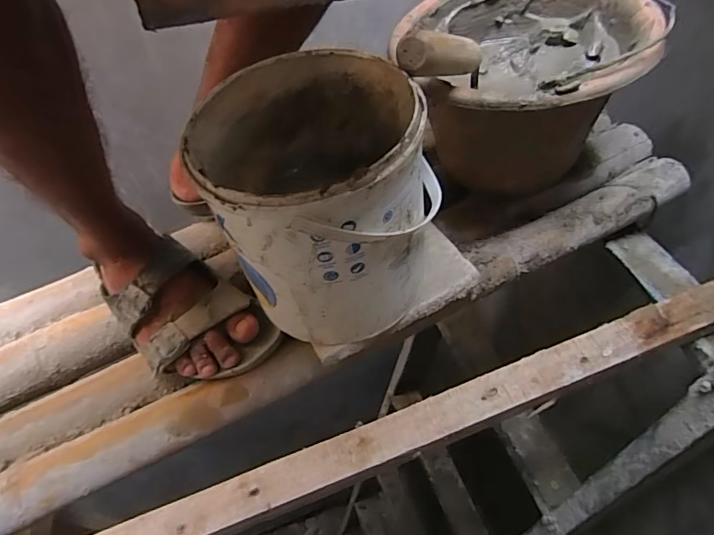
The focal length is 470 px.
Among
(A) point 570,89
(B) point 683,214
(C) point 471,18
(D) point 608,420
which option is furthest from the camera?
(D) point 608,420

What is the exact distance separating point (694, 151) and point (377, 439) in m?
0.533

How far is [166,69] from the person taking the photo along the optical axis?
0.779 metres

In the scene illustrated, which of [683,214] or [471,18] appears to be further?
[683,214]

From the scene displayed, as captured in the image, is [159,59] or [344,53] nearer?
[344,53]

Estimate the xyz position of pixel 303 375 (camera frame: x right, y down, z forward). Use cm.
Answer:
(-5.3, 10.6, 46.6)

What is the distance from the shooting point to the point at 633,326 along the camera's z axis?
18.65 inches

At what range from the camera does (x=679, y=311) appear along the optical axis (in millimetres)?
476

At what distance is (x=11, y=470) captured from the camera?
1.456 ft

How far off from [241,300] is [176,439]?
5.70 inches

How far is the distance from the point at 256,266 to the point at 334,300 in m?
0.070

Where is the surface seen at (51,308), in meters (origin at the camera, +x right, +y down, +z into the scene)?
(-0.360, 0.049, 0.557)

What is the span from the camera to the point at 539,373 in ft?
1.500

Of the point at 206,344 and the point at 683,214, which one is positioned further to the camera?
the point at 683,214

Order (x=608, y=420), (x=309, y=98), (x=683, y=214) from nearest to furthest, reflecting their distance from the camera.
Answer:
(x=309, y=98) < (x=683, y=214) < (x=608, y=420)

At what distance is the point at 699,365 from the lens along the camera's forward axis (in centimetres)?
49.2

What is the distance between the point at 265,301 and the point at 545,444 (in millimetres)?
642

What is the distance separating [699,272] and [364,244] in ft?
1.720

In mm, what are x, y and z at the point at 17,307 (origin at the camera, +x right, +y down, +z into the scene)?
(-402, 47, 560)

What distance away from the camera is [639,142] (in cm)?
59.2

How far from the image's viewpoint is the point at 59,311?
55.6 cm

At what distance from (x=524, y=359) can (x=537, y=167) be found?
0.214 metres

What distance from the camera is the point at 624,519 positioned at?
3.142ft
